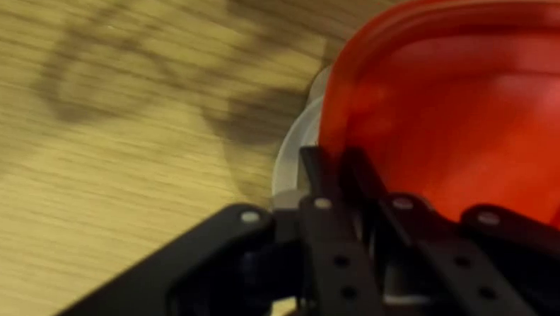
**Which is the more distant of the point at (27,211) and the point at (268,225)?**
The point at (27,211).

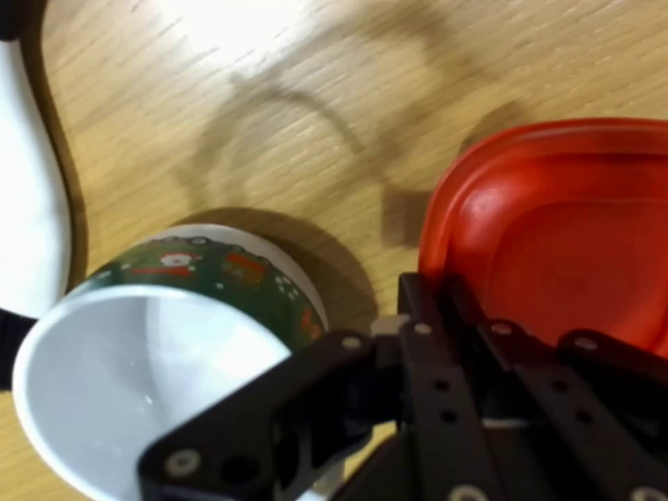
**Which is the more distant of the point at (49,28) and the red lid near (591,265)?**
The point at (49,28).

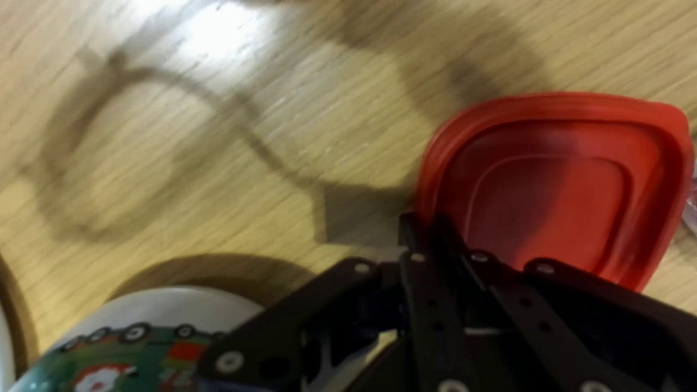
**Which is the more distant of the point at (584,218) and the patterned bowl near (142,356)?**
The point at (584,218).

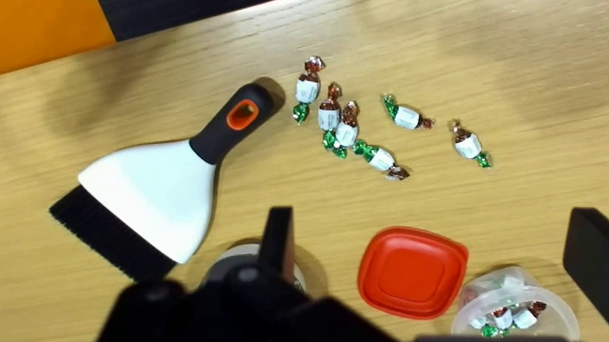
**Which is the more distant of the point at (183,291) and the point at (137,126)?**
The point at (137,126).

